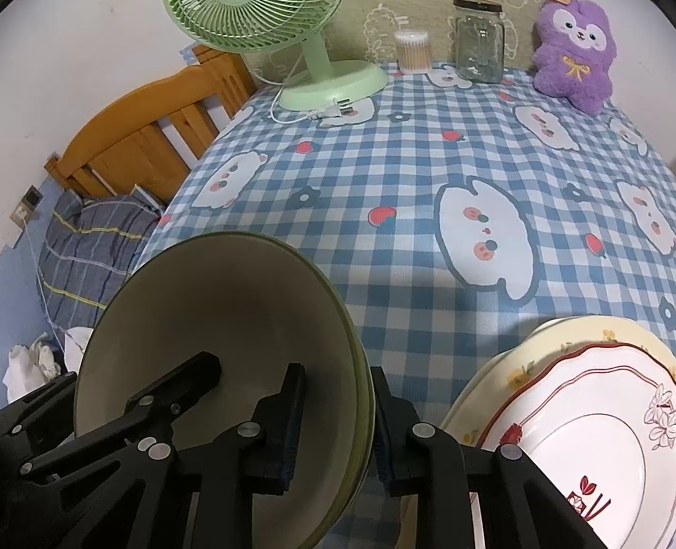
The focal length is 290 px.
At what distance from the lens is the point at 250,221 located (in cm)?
26.1

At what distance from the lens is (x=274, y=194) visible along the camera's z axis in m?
0.273

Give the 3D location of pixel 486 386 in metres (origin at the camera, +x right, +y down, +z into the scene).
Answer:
(0.066, 0.048, 0.110)

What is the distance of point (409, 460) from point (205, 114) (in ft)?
2.362

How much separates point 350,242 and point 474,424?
0.510ft

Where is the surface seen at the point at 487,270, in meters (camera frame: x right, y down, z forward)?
(0.103, -0.005, 0.183)

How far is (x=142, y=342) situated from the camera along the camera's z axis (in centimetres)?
11.5

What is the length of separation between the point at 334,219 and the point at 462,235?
102 mm

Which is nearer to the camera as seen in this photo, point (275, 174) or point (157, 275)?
point (157, 275)

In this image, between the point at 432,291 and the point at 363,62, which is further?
the point at 363,62

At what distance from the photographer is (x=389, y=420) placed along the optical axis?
0.079m

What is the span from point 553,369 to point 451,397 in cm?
6.7

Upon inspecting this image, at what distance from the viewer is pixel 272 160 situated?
0.307 meters

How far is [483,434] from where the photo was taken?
3.56 inches

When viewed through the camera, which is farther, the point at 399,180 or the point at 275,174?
the point at 275,174

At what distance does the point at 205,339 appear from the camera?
5.09 inches

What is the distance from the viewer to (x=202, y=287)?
0.121 m
